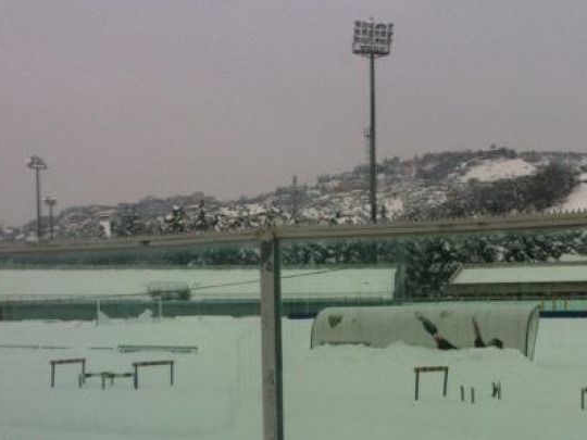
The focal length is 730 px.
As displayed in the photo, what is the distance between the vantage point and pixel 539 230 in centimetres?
279

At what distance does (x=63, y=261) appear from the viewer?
4246mm

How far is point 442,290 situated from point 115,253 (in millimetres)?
1742

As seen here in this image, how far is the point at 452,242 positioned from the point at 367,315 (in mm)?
690

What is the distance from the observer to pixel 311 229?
3195 mm

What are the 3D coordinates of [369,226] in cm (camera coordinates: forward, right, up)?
(309, 32, -3)

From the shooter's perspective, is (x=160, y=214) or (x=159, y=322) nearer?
(x=159, y=322)

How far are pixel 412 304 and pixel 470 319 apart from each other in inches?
28.5

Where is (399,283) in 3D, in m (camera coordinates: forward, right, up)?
(3.25, 0.47, -0.28)

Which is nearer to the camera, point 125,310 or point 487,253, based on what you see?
point 487,253

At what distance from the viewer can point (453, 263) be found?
336 cm

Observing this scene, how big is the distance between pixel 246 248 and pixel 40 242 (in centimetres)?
144

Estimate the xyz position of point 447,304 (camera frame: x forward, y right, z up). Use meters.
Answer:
(3.51, 0.74, -0.41)

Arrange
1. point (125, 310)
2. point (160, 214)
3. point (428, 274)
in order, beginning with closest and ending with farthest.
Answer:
point (428, 274), point (125, 310), point (160, 214)

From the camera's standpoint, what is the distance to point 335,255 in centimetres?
341

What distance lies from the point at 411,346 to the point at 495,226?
4.55 feet

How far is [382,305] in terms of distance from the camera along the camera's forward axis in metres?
3.42

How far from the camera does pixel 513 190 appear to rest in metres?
62.1

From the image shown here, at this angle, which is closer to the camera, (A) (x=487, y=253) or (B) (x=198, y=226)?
(A) (x=487, y=253)

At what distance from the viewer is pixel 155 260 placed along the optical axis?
3810mm

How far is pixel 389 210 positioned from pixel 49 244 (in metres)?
64.3

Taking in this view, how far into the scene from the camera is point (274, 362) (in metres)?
3.21

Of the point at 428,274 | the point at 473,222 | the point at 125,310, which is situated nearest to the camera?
the point at 473,222
